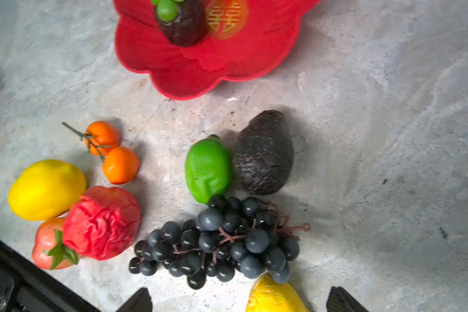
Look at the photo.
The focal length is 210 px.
Query: If this picture were rotated 180 degrees, would the avocado at pixel (264, 152) end up to the left or right of the yellow plastic lemon at pixel (50, 186)?
Options: left | right
Result: left
Query: Knock the avocado at pixel (264, 152) into the yellow plastic lemon at pixel (50, 186): which way does the yellow plastic lemon at pixel (50, 186) go on camera, right or left?
Options: right | left
Result: left
